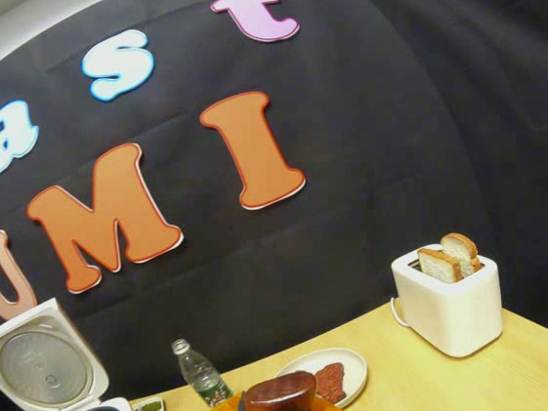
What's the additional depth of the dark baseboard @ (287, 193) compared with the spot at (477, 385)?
no dark baseboard in view
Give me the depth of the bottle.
466 mm
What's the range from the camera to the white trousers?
not in this picture
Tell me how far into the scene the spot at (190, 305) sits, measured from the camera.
705 mm
